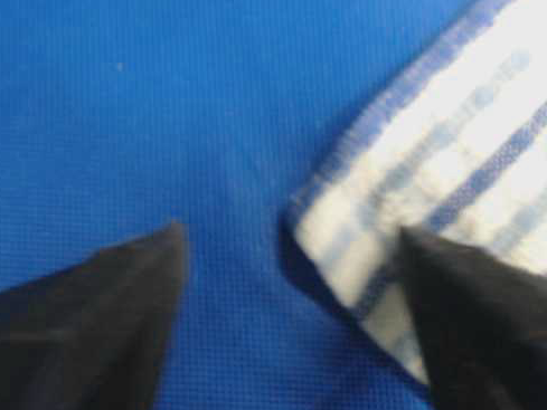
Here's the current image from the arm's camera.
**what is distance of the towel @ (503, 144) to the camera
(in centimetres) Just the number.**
17.5

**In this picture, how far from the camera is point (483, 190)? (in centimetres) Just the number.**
17.3

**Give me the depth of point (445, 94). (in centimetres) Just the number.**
17.7

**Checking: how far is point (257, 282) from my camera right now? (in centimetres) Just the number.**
16.6

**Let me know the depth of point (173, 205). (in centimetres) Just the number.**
16.9

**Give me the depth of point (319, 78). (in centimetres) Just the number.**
17.7

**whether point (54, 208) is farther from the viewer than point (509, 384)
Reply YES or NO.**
YES.

